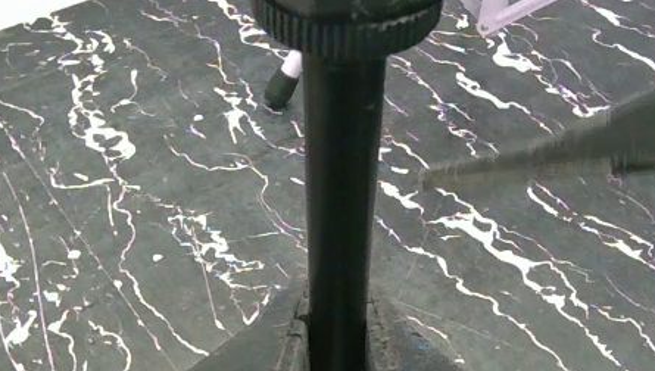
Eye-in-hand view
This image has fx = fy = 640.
Which one is farther, camera-wise: the black mic tripod located at <342, 209> or the point at <106, 28>? Answer in JSON. -> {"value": "point at <106, 28>"}
Depth estimate for the point at <268, 276>, please. Use m. Answer in JSON. -> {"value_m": 0.366}
Estimate the camera's range to the point at <499, 251>. Use m. Answer in JSON. -> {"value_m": 0.381}
Is it the case that the point at <65, 34> is closer to the camera than the point at <13, 342>? Answer in JSON. -> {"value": false}
From the camera's point of view, is the point at <186, 365> more than 0.58m away? Answer in JSON. -> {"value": false}
More than 0.2m between the camera and the point at <455, 330>? Answer in JSON. -> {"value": true}
